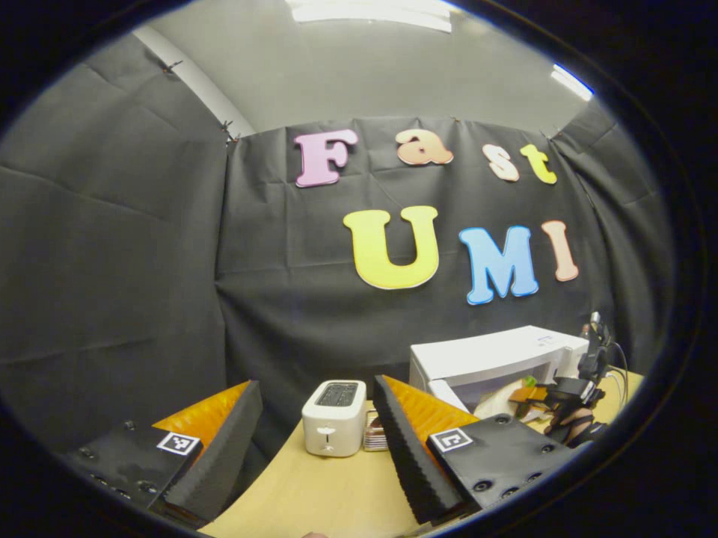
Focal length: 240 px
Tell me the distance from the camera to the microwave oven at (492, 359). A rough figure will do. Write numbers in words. seventeen inches
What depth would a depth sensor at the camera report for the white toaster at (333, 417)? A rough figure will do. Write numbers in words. sixteen inches
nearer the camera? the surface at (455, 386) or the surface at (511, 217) the surface at (455, 386)
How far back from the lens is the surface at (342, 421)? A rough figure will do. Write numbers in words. sixteen inches
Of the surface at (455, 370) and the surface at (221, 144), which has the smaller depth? the surface at (455, 370)
